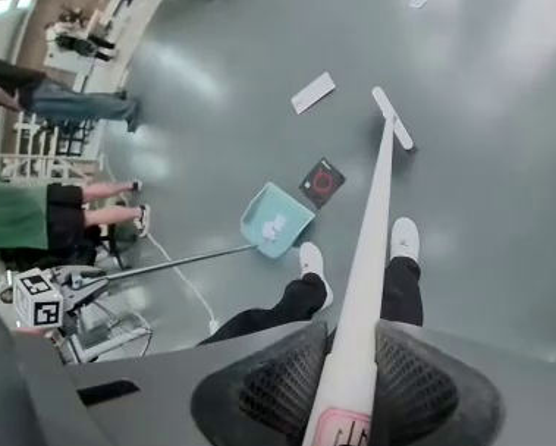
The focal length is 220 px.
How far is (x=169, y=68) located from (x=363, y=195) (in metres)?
1.831

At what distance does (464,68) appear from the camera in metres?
0.517

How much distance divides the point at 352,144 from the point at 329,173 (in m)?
0.157

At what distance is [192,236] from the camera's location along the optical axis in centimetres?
147.8

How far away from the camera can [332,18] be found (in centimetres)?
79.8

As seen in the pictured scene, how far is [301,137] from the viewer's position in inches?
37.41

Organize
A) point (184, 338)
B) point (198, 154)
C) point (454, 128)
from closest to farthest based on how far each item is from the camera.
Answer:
point (454, 128) < point (198, 154) < point (184, 338)

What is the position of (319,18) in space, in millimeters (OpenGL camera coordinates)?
(127, 1001, -836)

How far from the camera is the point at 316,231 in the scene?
958mm

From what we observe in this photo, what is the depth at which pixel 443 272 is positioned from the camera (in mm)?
666

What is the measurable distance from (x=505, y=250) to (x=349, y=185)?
666mm

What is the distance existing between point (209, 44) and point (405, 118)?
1.400m

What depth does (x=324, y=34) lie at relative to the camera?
829 millimetres

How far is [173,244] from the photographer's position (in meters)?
1.634

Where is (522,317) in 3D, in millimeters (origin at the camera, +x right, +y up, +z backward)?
(911, -407, -482)

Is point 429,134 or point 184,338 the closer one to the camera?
point 429,134

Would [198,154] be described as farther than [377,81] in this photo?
Yes
